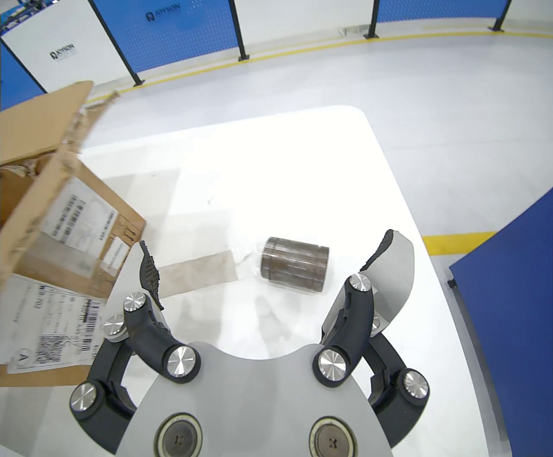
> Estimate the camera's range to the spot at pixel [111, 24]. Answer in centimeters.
Around 206.2 cm.
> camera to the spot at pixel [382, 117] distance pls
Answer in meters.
The camera is 1.351 m from the spot at pixel [382, 117].
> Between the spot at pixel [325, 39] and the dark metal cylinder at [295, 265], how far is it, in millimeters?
It's about 2903 mm.
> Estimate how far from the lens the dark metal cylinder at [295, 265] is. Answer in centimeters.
Somewhere near 22.3 cm.
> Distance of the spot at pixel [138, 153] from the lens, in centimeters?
The camera is 48.2 cm from the spot at pixel [138, 153].
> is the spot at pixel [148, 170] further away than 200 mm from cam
yes
